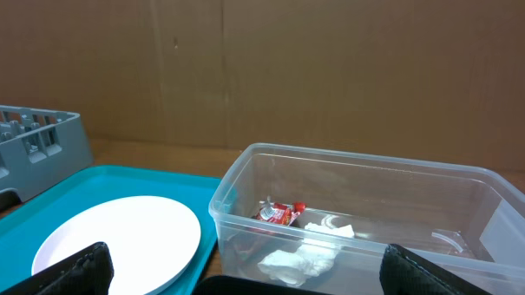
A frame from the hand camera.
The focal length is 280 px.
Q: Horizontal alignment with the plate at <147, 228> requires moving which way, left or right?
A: left
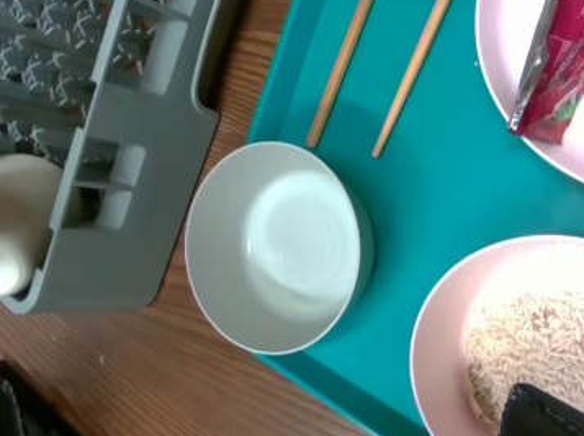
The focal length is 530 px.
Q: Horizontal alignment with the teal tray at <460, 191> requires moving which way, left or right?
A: right
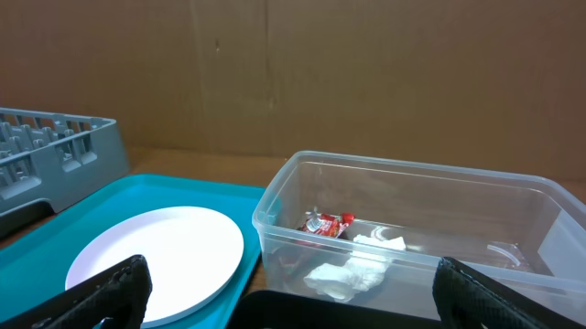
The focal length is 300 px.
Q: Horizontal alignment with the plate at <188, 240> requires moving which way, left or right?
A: left
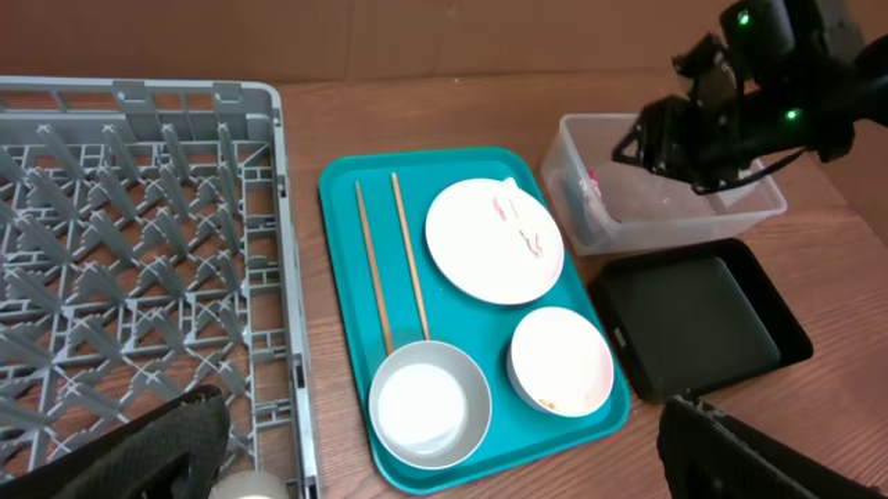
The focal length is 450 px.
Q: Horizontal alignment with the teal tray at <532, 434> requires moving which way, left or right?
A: right
